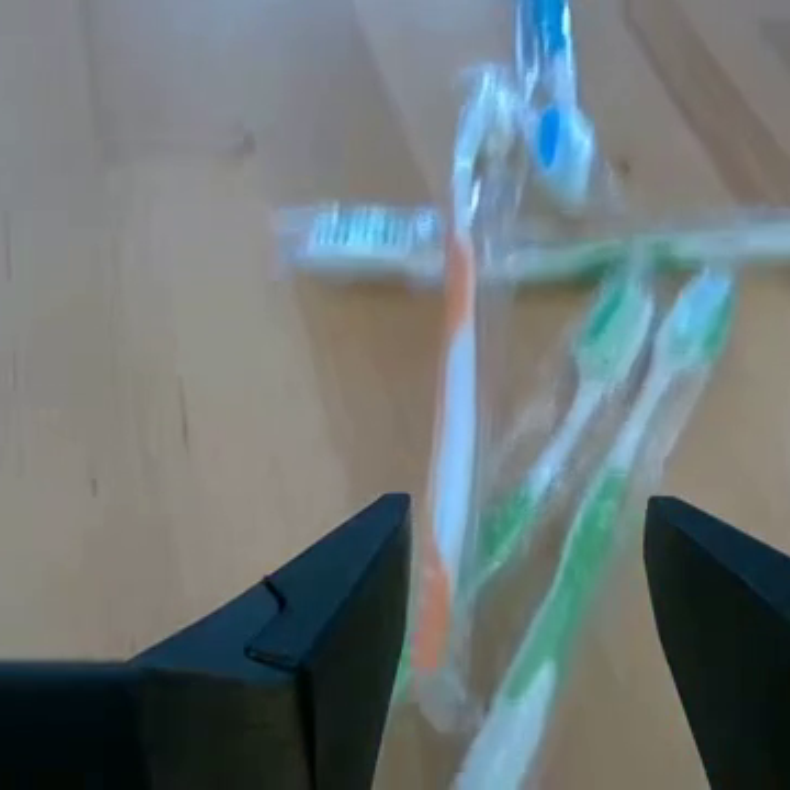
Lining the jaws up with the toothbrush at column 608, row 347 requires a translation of 2.8 centimeters to the right and 0.6 centimeters up.
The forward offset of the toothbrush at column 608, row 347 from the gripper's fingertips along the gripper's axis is 8.2 centimeters.
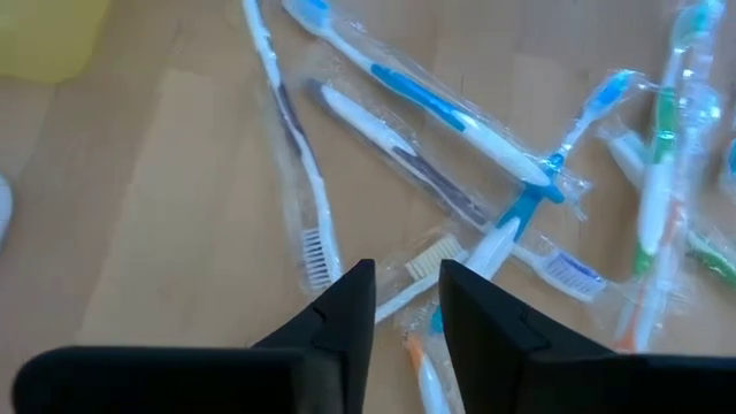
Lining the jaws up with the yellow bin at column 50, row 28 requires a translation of 17.5 centimeters to the left and 7.9 centimeters up.
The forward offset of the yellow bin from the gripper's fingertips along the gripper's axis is 11.2 centimeters.
